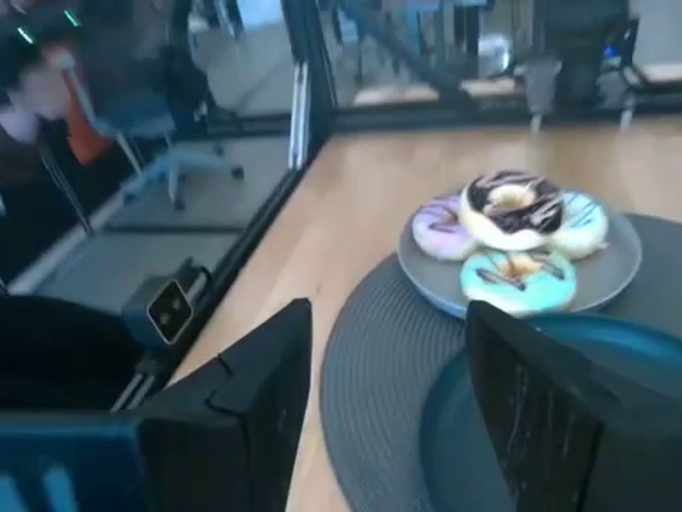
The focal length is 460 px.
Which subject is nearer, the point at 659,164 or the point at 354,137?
the point at 659,164

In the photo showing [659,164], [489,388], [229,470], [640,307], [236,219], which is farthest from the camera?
[236,219]

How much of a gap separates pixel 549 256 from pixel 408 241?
0.410ft

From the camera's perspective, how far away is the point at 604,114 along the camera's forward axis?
23.55 inches

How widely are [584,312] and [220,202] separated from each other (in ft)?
8.016

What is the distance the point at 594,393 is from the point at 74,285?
2484 millimetres

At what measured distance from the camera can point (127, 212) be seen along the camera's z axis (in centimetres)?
271.1

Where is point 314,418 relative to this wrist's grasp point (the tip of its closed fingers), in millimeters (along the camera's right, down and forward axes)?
(-30, 93, 209)

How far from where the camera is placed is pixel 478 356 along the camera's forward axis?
9.7 cm

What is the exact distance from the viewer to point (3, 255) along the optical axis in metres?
2.163

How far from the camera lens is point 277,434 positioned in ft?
0.262

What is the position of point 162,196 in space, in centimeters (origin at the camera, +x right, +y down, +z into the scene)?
(-107.8, -35.7, 280.0)

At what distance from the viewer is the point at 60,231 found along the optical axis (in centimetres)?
245.6

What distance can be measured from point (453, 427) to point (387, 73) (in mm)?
585

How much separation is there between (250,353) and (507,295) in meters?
0.283

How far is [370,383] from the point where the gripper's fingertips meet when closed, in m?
0.233

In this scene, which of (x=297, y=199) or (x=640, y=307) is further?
(x=297, y=199)

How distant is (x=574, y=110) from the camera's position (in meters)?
0.605

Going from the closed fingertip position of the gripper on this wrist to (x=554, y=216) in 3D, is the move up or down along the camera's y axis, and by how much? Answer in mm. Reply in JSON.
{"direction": "up", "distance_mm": 49}

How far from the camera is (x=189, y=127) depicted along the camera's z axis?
80.4 cm

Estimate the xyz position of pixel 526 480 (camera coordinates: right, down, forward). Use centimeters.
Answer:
(3.2, 3.8, 7.8)

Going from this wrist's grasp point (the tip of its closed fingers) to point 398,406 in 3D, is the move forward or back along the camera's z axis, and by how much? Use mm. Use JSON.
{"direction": "forward", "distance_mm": 203}

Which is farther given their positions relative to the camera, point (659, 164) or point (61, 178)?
point (61, 178)

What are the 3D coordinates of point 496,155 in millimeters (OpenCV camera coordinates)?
(197, -126, 579)

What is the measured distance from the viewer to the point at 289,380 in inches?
3.38

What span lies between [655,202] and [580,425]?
47.7 cm

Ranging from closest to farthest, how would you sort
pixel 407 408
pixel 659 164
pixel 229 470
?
pixel 229 470 → pixel 407 408 → pixel 659 164
